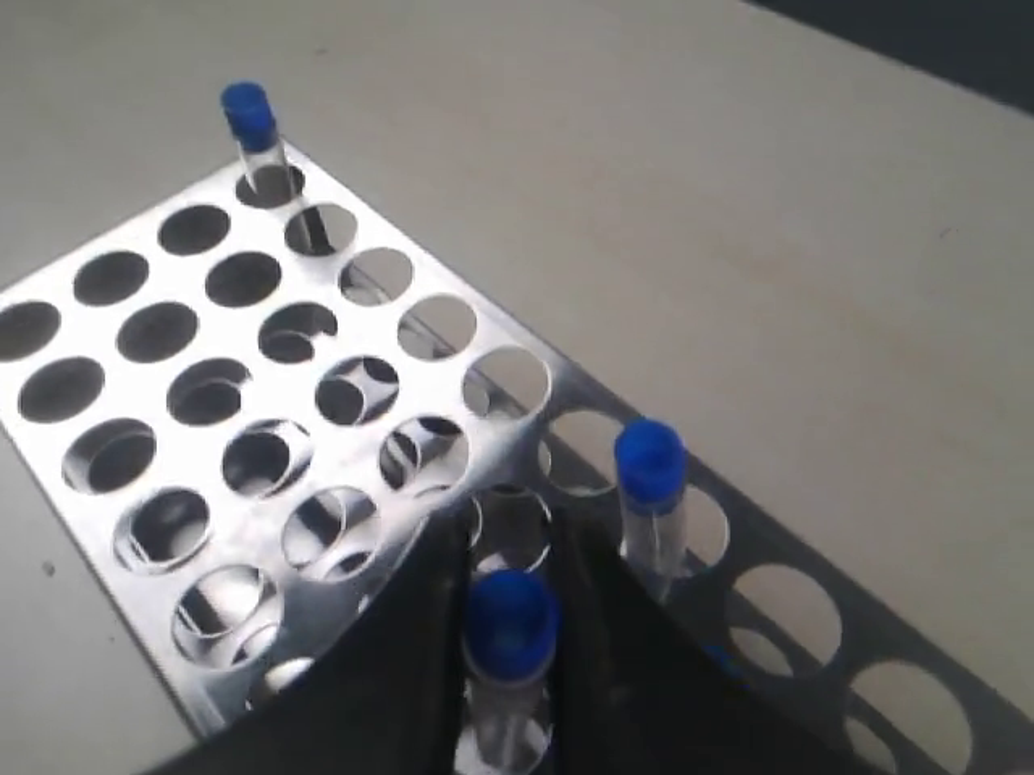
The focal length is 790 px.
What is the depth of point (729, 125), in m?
0.395
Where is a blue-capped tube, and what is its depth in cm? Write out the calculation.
Location: (651, 459)
Opposite edges: (621, 509), (682, 509)
Size in pixels = 682 - 621 = 61 px
True size ≈ 1.1 cm
Distance = focal length * true size / size in pixels = 790 * 1.1 / 61 = 14.2 cm
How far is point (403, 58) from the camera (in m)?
0.454
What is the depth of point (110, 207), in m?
0.388
